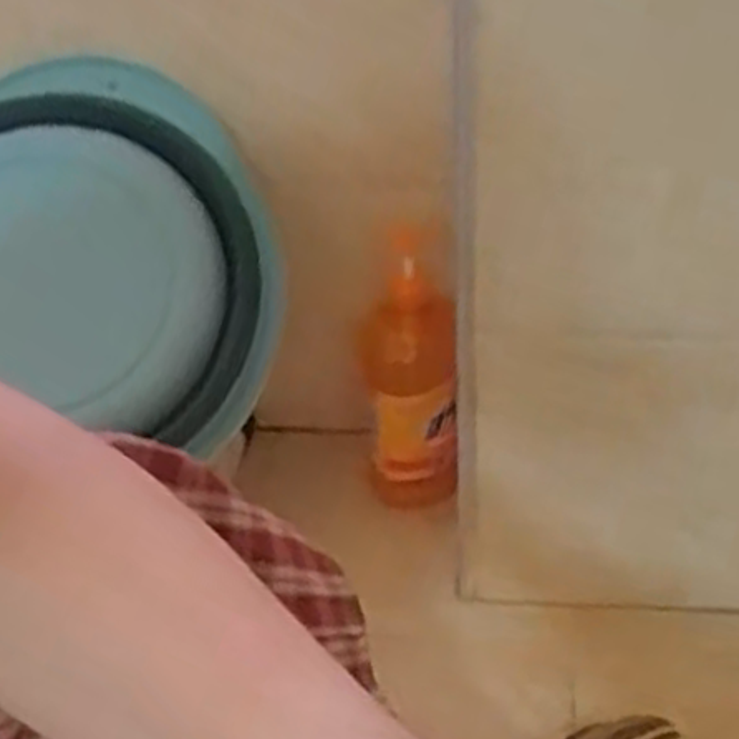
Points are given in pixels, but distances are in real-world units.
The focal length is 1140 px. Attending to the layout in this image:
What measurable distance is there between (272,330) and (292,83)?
22.2 cm

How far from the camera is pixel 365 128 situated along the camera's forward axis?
0.936m

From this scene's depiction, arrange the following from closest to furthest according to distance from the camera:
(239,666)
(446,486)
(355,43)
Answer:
(239,666) < (355,43) < (446,486)

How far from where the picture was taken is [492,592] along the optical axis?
1.000m

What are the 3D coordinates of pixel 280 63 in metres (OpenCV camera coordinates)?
(-0.076, -0.262, 0.980)

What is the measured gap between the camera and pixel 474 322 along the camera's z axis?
89.3cm

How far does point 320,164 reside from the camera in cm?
100.3

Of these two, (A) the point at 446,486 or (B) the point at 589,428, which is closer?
(B) the point at 589,428

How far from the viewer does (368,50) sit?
2.927 feet

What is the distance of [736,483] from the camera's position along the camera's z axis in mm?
918

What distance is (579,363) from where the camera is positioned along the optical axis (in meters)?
0.882

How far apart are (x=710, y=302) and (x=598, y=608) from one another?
0.309 metres

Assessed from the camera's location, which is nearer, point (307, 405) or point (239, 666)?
point (239, 666)

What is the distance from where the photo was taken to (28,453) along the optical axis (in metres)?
0.318

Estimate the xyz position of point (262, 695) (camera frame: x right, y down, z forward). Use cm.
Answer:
(-2.8, 8.5, 29.6)

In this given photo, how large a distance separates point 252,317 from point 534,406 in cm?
24.1

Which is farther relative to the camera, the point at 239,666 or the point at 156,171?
the point at 156,171

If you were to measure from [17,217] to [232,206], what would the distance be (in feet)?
0.647

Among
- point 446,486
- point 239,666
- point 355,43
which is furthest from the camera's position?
point 446,486

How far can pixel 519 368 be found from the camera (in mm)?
901

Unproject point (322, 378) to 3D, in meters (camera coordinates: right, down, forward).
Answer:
(-0.046, 0.009, 1.120)

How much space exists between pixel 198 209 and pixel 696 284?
1.307ft

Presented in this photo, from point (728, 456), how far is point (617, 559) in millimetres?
134
